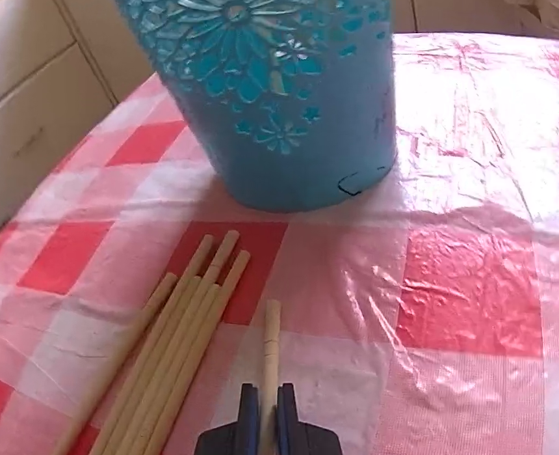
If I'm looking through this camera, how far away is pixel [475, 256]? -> 0.149 metres
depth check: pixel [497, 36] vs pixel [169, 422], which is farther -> pixel [497, 36]
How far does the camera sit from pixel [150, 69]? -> 1.308 metres
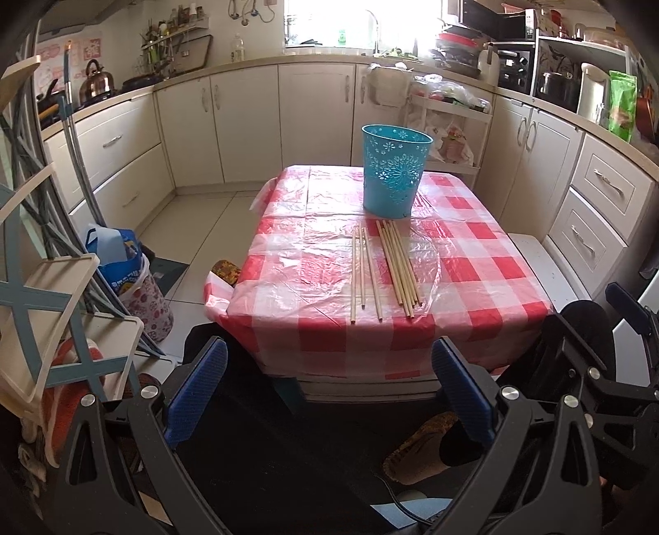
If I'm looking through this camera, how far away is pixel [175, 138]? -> 1.172 metres
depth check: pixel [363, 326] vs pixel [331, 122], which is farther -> pixel [331, 122]
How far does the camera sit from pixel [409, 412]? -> 0.602 metres
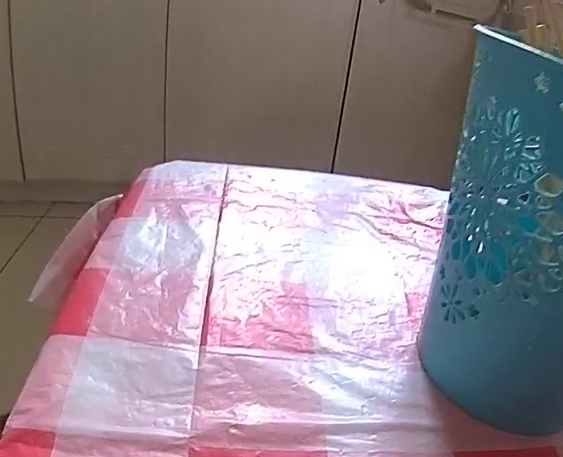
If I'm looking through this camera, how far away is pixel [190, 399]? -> 0.208 metres
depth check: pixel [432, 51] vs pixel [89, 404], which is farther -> pixel [432, 51]
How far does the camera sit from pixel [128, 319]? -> 0.247 metres
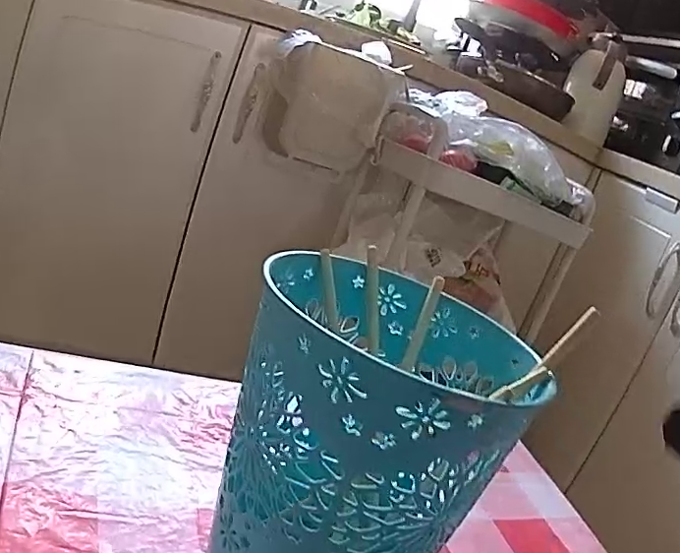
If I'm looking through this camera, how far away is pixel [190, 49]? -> 0.976 metres
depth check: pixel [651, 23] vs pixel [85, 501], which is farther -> pixel [651, 23]
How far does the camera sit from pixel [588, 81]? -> 1.298 metres
